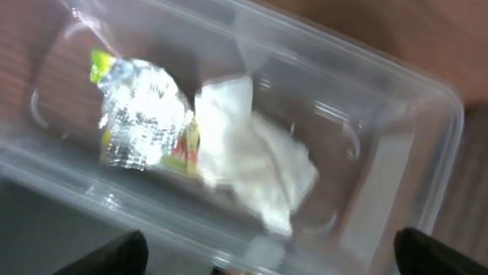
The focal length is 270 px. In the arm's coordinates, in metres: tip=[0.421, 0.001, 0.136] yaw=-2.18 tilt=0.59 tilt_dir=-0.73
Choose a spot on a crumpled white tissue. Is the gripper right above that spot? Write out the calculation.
Crumpled white tissue: pixel (252, 154)
Where the gripper would land: (258, 209)
Gap right in the picture ≈ -0.005 m
Gap up in the picture ≈ 0.042 m
Picture right, in the arm's axes = (cos(yaw), sin(yaw)) = (cos(-2.18), sin(-2.18)) = (-0.572, -0.820)
Picture up, in the arm's axes = (-sin(yaw), cos(yaw)) = (0.820, -0.572)
Move = gap right × picture right + gap up × picture up = -0.005 × (-0.572, -0.820) + 0.042 × (0.820, -0.572) = (0.037, -0.020) m
Goal = tip + move = (0.421, 0.001) + (0.037, -0.020) = (0.458, -0.019) m
Length of the move = √(0.037² + (-0.020)²) = 0.042 m
Lined up (within 0.02 m)? 0.042 ≥ 0.02, so no
